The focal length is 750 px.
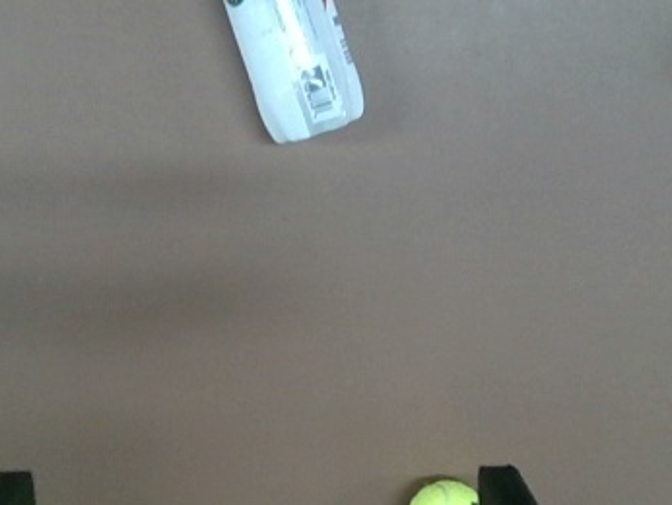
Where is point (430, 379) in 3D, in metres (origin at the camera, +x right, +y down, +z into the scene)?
(0.077, 0.104, 0.631)

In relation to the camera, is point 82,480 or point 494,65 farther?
point 82,480

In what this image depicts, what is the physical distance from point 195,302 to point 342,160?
0.17 meters

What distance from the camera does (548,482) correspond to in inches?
25.74

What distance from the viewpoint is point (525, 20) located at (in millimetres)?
563

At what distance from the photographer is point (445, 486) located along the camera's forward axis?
62.4cm

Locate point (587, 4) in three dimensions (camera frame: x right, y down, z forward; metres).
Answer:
(0.189, -0.186, 0.560)

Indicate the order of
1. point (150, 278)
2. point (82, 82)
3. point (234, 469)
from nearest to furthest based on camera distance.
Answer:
point (82, 82)
point (150, 278)
point (234, 469)

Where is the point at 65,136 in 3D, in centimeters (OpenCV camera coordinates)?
(-21.3, -9.1, 57.8)

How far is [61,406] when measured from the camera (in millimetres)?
632

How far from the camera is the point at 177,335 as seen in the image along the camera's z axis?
0.62 metres

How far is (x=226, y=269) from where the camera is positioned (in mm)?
607

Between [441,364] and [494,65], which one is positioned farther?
[441,364]

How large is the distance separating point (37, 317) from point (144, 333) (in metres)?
0.09

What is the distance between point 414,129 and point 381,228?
0.08m

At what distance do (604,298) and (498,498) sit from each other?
1.678 feet

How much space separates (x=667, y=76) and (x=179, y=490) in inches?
20.46

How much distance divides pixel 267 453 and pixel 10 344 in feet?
0.76

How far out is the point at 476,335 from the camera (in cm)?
62.2

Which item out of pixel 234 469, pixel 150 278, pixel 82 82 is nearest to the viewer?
pixel 82 82

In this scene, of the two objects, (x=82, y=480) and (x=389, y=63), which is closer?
(x=389, y=63)

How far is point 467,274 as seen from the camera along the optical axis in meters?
0.61

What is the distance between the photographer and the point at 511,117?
1.905ft
